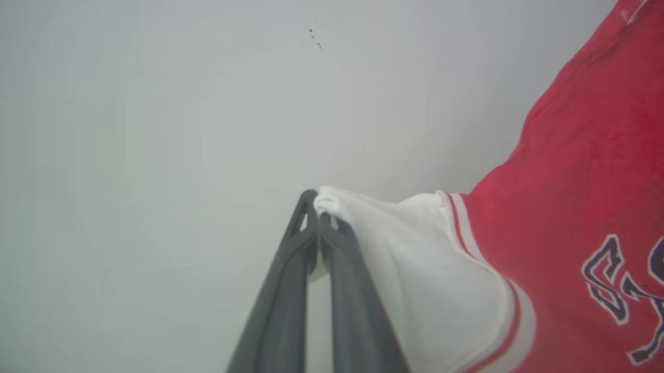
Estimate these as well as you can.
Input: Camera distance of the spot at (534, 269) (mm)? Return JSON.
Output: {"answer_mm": 180}
